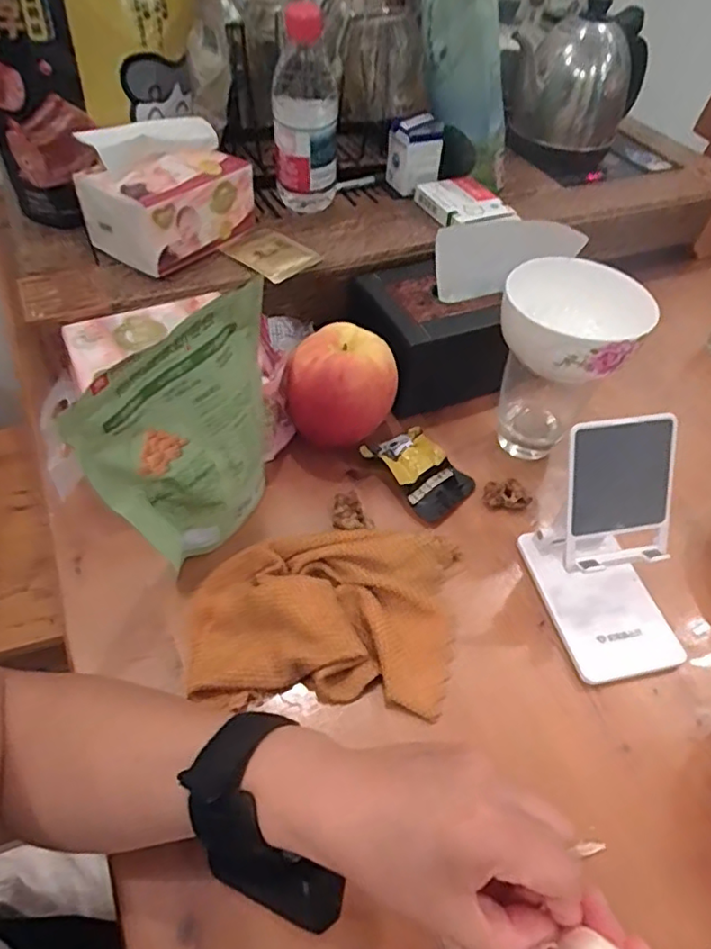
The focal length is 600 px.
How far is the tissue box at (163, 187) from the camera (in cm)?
53.7
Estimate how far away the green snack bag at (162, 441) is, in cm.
40.5
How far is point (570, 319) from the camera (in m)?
0.440
